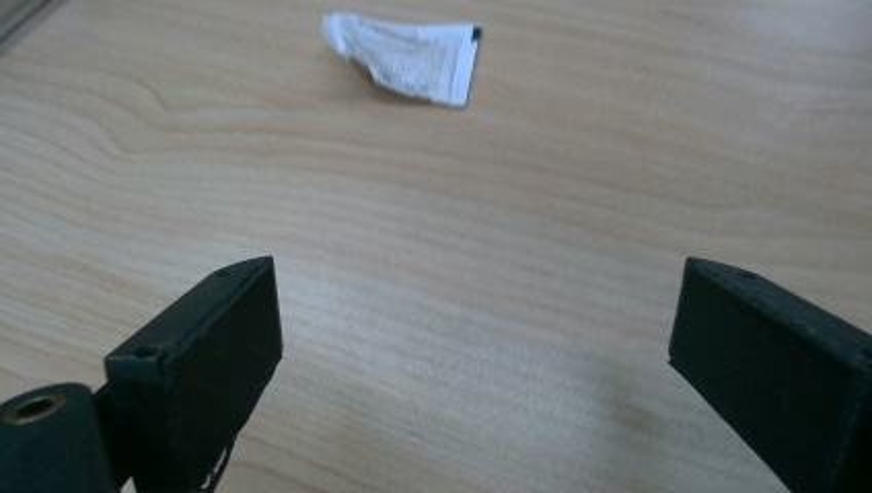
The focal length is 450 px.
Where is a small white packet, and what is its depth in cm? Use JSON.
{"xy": [416, 56], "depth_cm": 18.4}
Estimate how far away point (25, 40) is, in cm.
23.0
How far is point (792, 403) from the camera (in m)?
0.066
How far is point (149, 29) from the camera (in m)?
0.223
